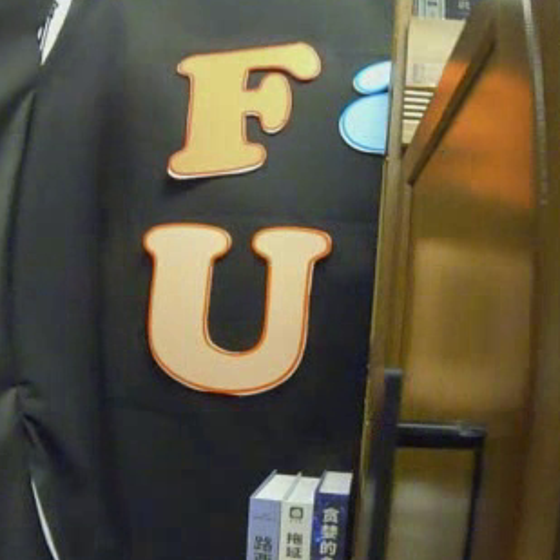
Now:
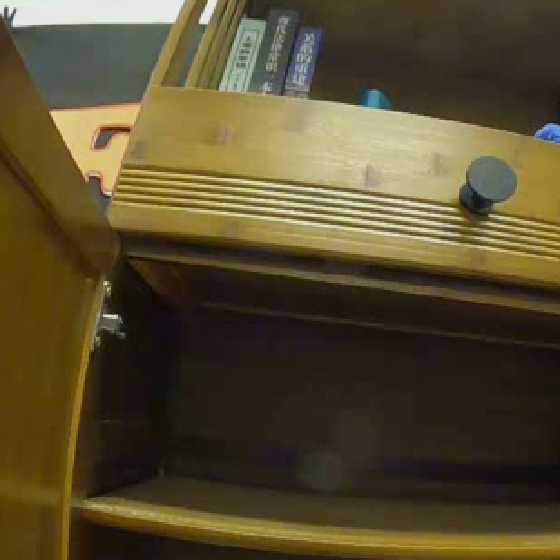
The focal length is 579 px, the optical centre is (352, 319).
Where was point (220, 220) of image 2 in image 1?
hidden
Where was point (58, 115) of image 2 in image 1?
[200, 59]
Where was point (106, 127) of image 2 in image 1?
[255, 69]
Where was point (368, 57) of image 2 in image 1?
hidden
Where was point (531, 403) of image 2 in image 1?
out of view
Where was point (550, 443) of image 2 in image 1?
out of view
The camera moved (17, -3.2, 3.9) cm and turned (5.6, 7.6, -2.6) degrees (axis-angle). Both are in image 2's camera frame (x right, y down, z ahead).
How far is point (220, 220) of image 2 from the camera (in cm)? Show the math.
Same point in image 1: hidden, so can't triangulate
Estimated depth ≈ 40.6 cm
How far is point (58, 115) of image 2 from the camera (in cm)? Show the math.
Same point in image 1: (200, 59)
Lens distortion: too large to triangulate
Estimated depth ≈ 93.7 cm
